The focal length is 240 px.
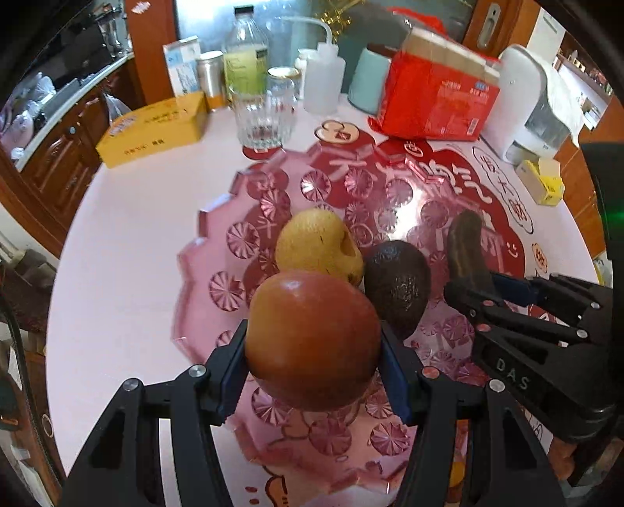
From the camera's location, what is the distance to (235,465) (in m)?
0.139

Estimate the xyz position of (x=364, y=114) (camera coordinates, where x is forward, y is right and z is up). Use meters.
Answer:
(0.368, 0.098, 0.274)

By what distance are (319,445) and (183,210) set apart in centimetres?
26.0

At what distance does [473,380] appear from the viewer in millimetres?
140

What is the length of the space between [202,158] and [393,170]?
9.56 inches

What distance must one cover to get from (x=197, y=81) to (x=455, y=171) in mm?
464

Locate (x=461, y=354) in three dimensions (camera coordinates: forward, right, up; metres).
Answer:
(0.196, 0.154, -0.091)

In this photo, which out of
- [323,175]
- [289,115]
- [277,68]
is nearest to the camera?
[323,175]

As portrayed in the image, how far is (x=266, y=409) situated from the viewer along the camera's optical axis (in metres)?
0.124

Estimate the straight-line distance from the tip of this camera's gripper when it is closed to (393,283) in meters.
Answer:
0.075

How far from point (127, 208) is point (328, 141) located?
0.294m

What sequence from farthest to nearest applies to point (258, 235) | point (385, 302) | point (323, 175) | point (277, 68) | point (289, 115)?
point (277, 68) → point (289, 115) → point (323, 175) → point (258, 235) → point (385, 302)

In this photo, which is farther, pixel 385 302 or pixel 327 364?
pixel 385 302

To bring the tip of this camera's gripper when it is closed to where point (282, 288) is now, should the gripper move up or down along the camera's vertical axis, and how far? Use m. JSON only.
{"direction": "up", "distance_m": 0.025}

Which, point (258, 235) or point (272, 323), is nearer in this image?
point (272, 323)

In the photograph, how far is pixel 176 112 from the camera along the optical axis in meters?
0.262

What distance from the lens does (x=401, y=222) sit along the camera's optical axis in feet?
0.744

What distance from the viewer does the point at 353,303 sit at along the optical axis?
0.328ft

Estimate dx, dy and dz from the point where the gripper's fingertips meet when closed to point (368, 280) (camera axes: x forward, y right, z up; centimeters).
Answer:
(4.9, 4.5, 2.2)

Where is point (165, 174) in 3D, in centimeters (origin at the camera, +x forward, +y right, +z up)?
(26.4, -19.6, 12.1)

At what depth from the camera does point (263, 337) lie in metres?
0.095

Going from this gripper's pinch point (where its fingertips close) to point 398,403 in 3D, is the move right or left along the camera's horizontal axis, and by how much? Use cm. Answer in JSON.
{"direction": "right", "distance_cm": 3.2}

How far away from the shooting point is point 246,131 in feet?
0.917

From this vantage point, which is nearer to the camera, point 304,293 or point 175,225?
point 304,293

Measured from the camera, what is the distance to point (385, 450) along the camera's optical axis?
0.371 ft

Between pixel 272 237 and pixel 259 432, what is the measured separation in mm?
147

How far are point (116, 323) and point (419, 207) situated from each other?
32.7 centimetres
